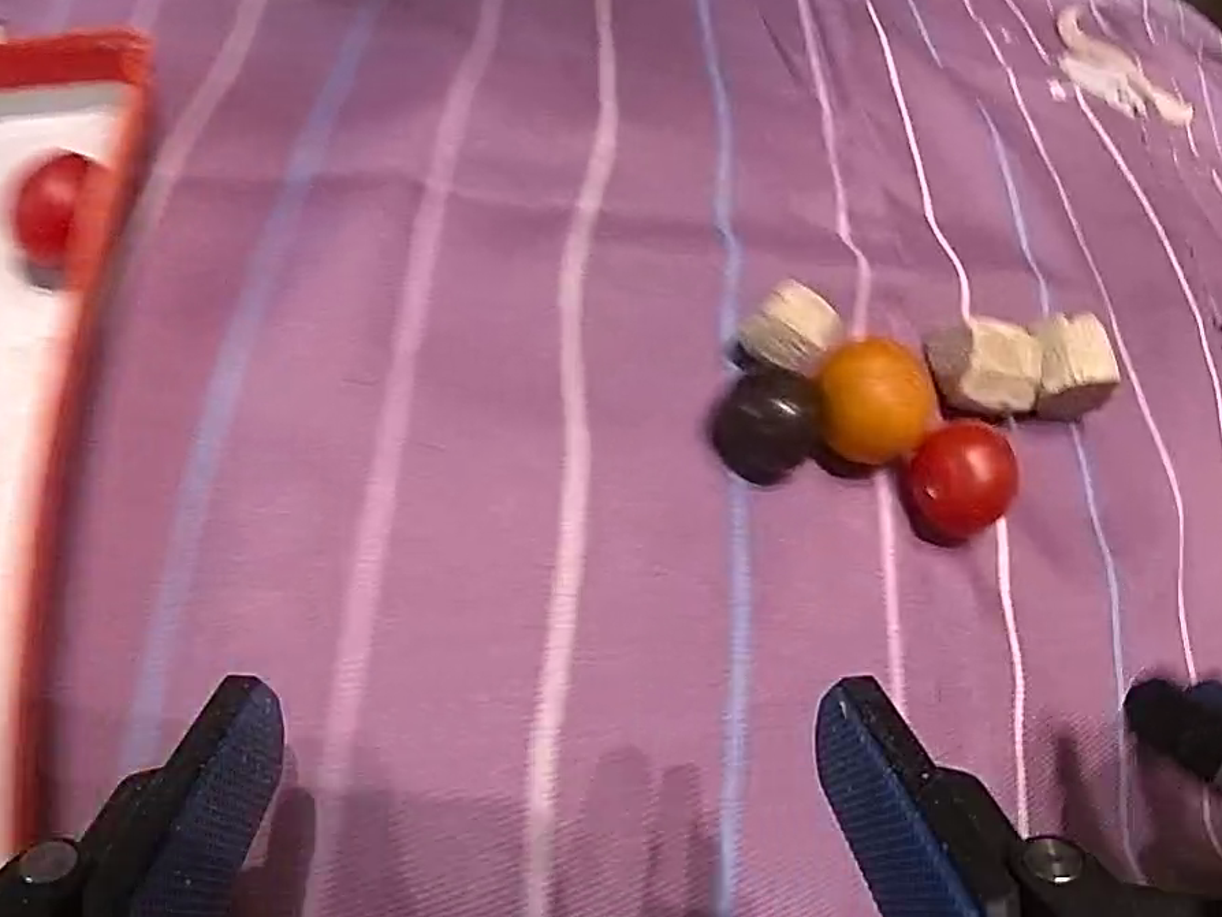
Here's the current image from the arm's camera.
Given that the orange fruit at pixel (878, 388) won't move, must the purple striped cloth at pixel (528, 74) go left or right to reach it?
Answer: Right.
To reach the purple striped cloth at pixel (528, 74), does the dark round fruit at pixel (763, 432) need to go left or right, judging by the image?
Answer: Left.
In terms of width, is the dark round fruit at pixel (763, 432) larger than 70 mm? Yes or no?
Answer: No.
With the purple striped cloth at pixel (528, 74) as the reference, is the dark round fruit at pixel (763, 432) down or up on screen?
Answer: Down.
